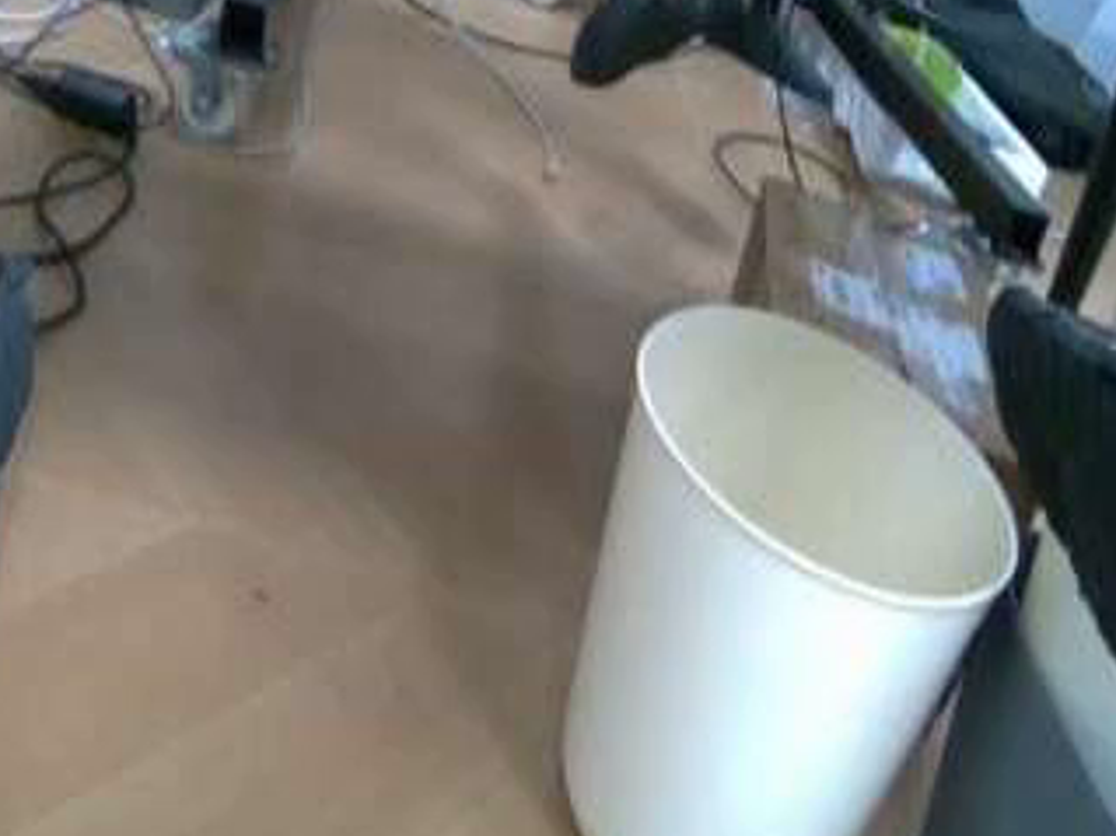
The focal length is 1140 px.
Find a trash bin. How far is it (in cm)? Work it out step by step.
Location: (827, 624)
Edges: (592, 602), (949, 673)
Apparent span = sqrt((949 - 592)**2 + (673 - 602)**2) = 364 px
Physical span ~ 20.0 cm
Depth = focal length * physical span / apparent span = 1140 * 20.0 / 364 = 62.6 cm
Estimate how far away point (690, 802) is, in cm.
65.2
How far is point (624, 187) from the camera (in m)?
1.527
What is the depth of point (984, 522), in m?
0.670
